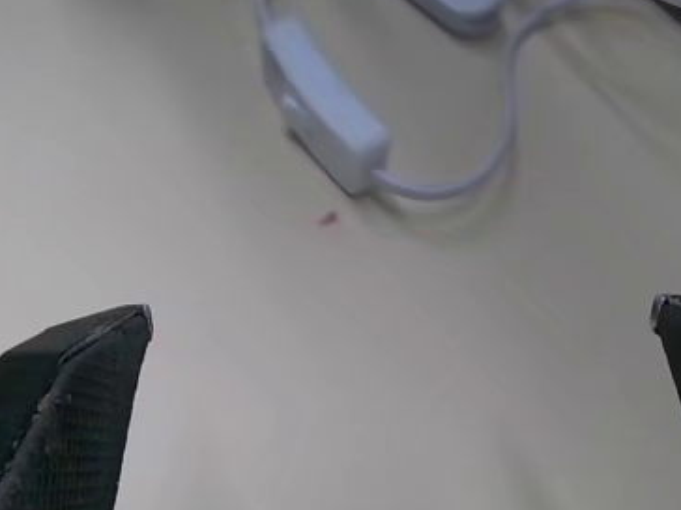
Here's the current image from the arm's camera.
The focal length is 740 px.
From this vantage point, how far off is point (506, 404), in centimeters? 21
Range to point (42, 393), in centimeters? 7
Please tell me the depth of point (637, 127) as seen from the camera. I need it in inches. 11
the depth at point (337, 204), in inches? 9
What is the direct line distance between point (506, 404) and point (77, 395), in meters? 0.16
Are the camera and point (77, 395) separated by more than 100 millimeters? No.
